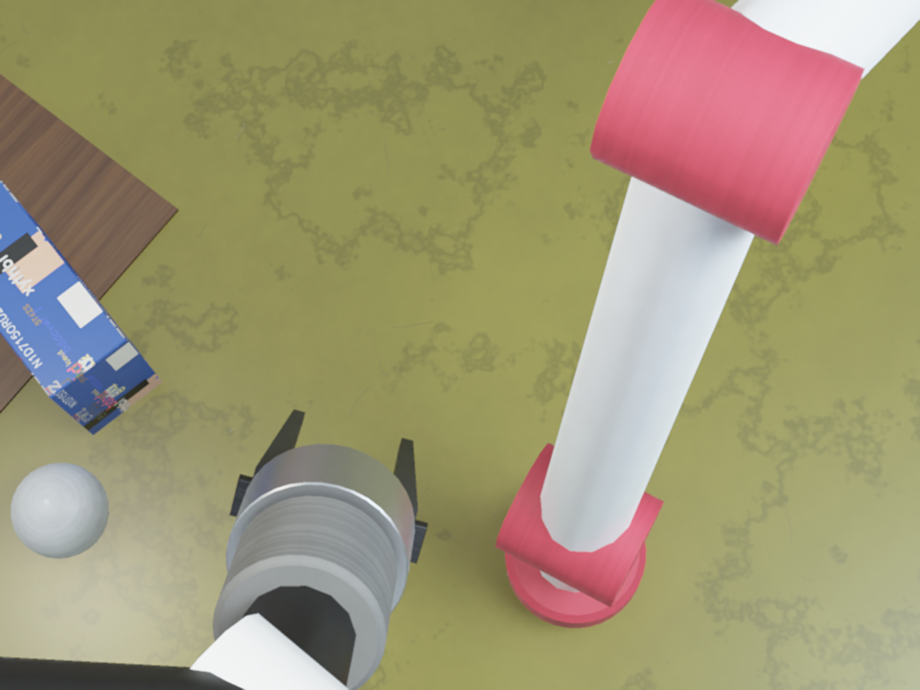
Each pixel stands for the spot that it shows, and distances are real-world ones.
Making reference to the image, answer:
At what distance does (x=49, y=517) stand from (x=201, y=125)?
282 millimetres

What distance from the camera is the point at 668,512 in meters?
0.968

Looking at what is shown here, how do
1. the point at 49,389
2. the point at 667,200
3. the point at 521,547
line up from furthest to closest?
the point at 49,389 > the point at 521,547 > the point at 667,200

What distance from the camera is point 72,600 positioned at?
3.177 ft

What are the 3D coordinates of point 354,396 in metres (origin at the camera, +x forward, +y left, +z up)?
(0.996, 0.066, -0.032)

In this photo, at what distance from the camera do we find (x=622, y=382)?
65.0 cm

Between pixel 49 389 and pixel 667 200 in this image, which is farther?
pixel 49 389

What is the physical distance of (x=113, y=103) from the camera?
1060 millimetres

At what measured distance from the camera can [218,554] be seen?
97.2cm

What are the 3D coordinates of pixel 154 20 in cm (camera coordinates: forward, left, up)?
(107.6, 20.4, 21.7)

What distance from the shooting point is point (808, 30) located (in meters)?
0.511

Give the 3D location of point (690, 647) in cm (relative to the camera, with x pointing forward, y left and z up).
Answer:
(94.5, -13.6, -17.8)

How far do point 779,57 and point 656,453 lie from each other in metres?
0.266

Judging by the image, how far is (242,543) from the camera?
0.686 m

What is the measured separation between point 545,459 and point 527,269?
0.215 metres

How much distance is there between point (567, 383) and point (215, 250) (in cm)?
24.1

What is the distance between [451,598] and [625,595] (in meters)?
0.107

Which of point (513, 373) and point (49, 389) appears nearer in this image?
point (49, 389)

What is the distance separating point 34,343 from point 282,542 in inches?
12.40

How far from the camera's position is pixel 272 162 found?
3.422 feet

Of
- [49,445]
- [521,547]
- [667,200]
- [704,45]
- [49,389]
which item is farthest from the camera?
[49,445]

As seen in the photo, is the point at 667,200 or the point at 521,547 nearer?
the point at 667,200

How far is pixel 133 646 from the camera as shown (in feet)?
3.146
